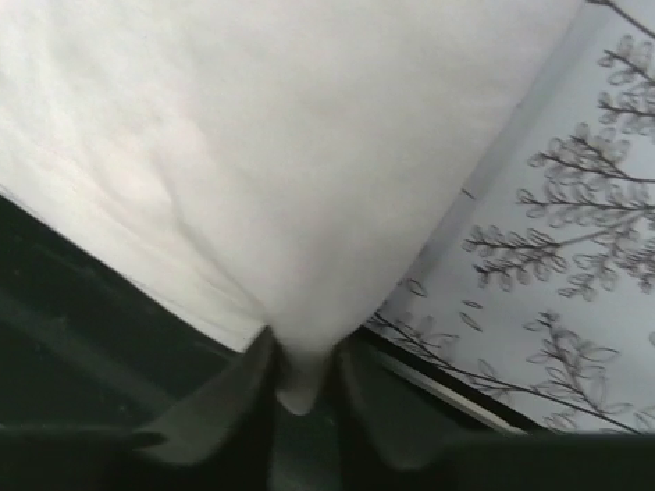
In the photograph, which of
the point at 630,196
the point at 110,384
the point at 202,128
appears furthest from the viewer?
the point at 110,384

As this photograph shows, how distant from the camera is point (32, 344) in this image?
0.188 m

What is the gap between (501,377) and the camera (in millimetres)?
126

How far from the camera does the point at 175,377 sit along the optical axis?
0.551ft

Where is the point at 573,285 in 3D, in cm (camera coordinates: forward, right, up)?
(11.2, 5.0, -0.8)

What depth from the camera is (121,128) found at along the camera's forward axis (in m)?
0.130

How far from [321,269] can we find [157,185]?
0.045 metres

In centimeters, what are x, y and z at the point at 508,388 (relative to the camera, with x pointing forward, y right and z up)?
(12.7, 4.2, -3.3)

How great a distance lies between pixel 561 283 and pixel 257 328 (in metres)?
0.072

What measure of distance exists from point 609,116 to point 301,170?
5.9 cm

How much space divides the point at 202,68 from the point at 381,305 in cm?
6.7

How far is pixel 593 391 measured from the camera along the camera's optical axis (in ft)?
0.391

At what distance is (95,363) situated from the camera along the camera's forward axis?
0.180 metres

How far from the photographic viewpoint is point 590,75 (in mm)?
96

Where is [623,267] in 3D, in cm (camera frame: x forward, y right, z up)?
(10.7, 5.7, -0.4)

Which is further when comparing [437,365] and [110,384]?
[110,384]

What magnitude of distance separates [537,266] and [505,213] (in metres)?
0.013

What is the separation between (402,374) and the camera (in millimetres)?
136

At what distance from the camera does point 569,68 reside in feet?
0.317

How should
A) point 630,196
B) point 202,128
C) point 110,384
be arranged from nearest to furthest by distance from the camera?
point 630,196 < point 202,128 < point 110,384

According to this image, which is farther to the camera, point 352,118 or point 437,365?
point 437,365
